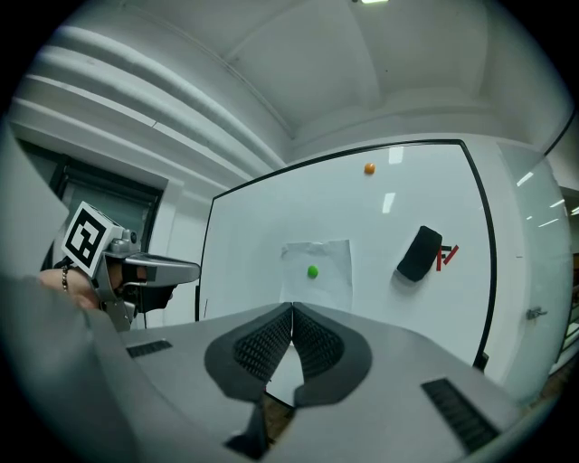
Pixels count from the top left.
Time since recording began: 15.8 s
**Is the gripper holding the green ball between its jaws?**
No, the green ball is resting on the white sheet beyond the jaws.

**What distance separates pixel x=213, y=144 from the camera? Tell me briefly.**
About 27.4 in from the camera.

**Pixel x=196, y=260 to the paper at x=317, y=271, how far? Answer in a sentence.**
They're about 37.6 in apart.

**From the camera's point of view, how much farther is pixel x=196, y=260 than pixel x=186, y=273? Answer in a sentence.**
It's 29.1 in deeper.

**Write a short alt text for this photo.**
Fisheye view over a gripper's dark jaws facing a white board with a green ball and an orange ball on it.

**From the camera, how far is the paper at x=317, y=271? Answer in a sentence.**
I'd say 14.2 in.

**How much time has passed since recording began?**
15.8 s have passed since recording began.

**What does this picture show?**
A wide-angle camera looks past a gripper at a black-edged white surface holding a green ball on a white sheet, an orange ball, a black object and some red pieces, with another device bearing a black-and-white marker at the left.

